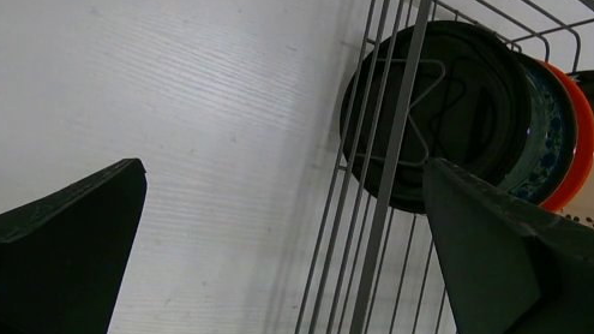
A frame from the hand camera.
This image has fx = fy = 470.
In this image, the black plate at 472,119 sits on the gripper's right.
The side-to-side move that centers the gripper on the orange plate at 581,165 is 22.0 centimetres right.
